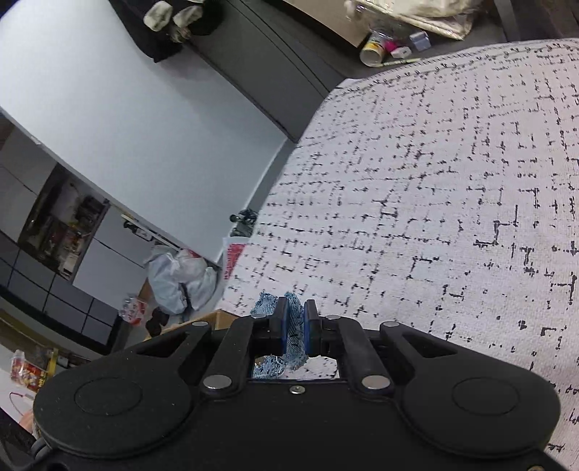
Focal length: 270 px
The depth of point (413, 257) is 243 millimetres.
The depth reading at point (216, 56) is 1164 millimetres.
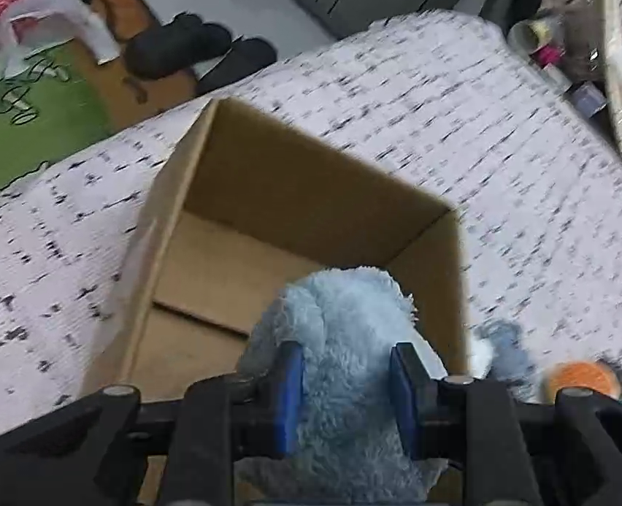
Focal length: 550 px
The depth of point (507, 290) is 418 millimetres.
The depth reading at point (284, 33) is 1294 millimetres.
